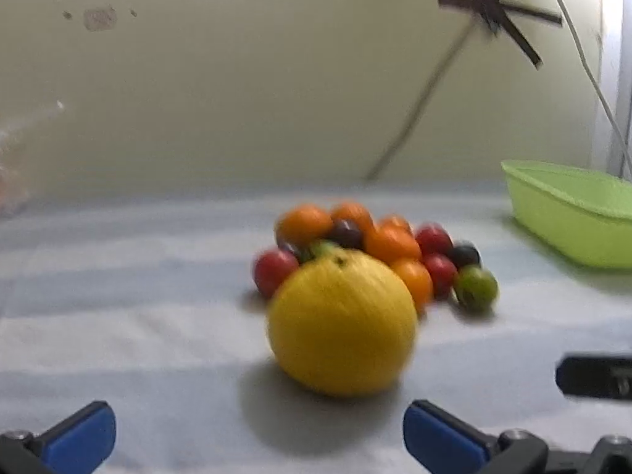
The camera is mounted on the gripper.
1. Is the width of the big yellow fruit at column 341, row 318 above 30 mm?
Yes.
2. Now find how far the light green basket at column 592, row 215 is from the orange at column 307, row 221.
22.2 cm.
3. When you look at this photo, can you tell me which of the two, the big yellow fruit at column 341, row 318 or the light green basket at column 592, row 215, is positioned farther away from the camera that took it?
The light green basket.
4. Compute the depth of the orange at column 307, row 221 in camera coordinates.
30.4 cm.
